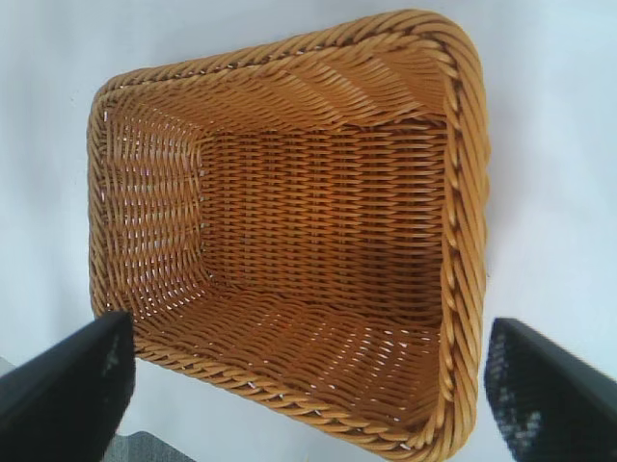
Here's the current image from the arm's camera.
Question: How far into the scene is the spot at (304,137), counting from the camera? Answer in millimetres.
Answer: 339

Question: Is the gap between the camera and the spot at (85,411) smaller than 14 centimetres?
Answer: Yes.

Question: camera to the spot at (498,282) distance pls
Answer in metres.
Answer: 0.28

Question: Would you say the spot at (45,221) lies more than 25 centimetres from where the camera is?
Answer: Yes.

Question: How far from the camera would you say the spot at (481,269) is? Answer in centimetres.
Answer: 19

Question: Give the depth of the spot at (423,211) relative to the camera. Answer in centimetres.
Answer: 30

